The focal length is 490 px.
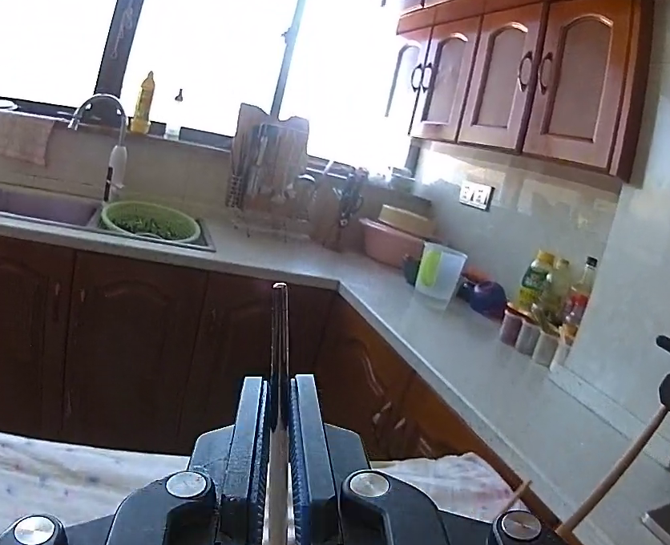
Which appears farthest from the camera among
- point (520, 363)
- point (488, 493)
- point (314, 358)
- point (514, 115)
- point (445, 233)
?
point (445, 233)

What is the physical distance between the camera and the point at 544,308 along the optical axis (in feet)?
4.080

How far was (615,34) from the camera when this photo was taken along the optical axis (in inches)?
34.17

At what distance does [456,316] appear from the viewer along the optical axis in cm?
132.2

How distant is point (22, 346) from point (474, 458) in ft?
3.736

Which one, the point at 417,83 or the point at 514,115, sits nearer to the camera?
the point at 514,115

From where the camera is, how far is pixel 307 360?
140.9 centimetres

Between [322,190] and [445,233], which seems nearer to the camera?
[322,190]

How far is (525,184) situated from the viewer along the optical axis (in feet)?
4.978

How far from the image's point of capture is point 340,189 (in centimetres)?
173.2

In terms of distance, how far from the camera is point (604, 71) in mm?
912

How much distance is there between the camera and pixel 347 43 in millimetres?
1935

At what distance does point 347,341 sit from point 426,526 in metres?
1.207

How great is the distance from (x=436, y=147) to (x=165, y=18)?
4.041 feet

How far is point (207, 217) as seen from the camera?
1.684 m

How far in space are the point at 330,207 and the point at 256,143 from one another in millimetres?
352

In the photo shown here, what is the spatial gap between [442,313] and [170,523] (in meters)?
1.298

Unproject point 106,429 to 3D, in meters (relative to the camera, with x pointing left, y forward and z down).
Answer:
(0.653, 1.285, 0.464)

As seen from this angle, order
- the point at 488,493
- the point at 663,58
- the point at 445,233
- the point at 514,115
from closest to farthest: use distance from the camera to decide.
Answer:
the point at 488,493, the point at 663,58, the point at 514,115, the point at 445,233

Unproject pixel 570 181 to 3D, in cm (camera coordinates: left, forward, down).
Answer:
(-70.5, 133.9, -26.3)

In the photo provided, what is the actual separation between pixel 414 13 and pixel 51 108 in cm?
137.5

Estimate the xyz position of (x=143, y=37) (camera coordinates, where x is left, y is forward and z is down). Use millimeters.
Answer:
(712, 1648, -909)

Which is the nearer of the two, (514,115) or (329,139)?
(514,115)
